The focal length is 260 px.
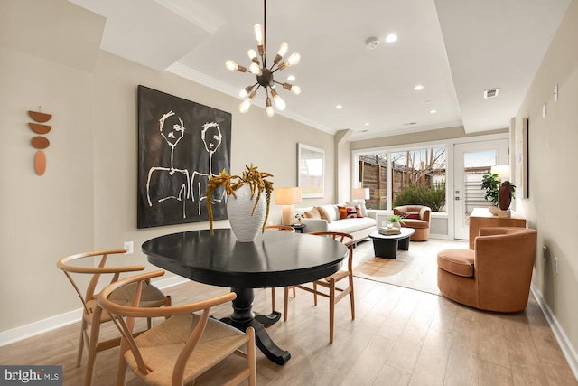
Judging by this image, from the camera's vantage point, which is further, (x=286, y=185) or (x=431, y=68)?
(x=286, y=185)

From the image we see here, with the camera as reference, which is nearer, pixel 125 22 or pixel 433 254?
pixel 125 22

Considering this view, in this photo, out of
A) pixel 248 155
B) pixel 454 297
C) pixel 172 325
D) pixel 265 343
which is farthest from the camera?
pixel 248 155

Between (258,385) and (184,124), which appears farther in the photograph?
(184,124)

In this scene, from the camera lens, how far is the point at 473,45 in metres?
2.28

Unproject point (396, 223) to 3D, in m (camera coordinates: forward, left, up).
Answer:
(4.50, -1.85, -0.53)

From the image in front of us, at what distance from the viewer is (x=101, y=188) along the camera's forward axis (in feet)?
8.48

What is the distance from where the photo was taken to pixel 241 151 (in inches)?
157

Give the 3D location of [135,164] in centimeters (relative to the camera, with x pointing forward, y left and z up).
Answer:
(282, 164, 31)

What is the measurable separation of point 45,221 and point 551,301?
4274 millimetres

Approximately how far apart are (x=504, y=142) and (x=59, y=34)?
23.1ft

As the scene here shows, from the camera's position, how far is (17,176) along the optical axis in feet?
6.61

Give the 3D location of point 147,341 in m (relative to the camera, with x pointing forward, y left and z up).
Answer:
(1.19, 0.64, -0.67)

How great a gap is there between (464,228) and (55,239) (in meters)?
6.87

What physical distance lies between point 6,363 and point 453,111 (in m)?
6.65

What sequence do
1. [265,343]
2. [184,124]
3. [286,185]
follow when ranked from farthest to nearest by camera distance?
[286,185], [184,124], [265,343]

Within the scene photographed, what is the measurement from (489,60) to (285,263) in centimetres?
282

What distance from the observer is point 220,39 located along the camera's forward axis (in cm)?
270

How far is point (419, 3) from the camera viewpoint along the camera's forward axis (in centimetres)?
216

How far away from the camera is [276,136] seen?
4762mm

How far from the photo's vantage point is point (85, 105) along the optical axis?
2.36 metres

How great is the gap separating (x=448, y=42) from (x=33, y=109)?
11.4 feet

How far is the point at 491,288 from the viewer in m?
2.36
